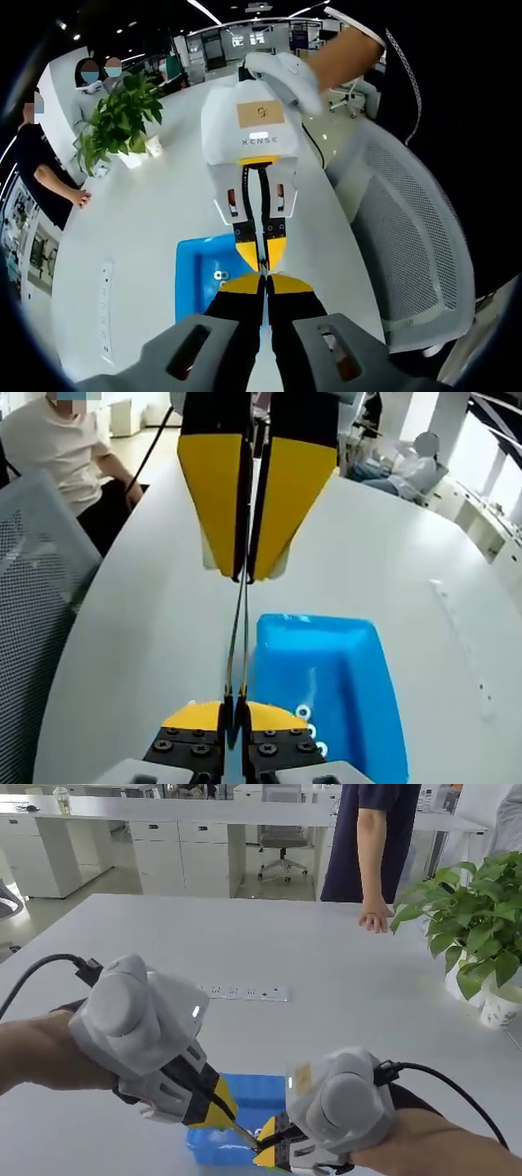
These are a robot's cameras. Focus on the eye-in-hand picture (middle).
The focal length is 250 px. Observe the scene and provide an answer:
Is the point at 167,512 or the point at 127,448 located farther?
the point at 127,448

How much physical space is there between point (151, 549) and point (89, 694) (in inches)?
8.35

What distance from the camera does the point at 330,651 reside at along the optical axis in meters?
0.252

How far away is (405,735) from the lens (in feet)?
0.666

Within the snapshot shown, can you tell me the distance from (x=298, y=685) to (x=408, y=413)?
14.924ft

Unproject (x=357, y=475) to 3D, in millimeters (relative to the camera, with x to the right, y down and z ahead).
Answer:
(927, -1053, 2034)

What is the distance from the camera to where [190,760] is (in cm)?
5.9

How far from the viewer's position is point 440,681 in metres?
0.260

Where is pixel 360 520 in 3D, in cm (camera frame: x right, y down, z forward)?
(22.7, -15.0, 51.1)

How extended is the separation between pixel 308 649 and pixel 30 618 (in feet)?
0.991

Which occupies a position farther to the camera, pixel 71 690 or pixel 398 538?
pixel 398 538

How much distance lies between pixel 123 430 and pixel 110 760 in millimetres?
4261

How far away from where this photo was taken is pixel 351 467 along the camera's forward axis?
2.074m

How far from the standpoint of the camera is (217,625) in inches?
10.08

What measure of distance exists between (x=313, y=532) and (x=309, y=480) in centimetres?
37.2

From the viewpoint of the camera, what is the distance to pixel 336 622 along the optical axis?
0.224 m

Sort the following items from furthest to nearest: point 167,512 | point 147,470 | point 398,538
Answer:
1. point 147,470
2. point 398,538
3. point 167,512

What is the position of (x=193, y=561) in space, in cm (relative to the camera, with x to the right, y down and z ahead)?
(-8.8, -3.5, 31.4)

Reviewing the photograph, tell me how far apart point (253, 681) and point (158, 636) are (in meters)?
0.104

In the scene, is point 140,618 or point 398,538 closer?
point 140,618

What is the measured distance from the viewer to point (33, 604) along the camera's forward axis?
0.588ft

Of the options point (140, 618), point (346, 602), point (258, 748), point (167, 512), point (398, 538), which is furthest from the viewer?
point (398, 538)

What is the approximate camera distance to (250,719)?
0.093 metres
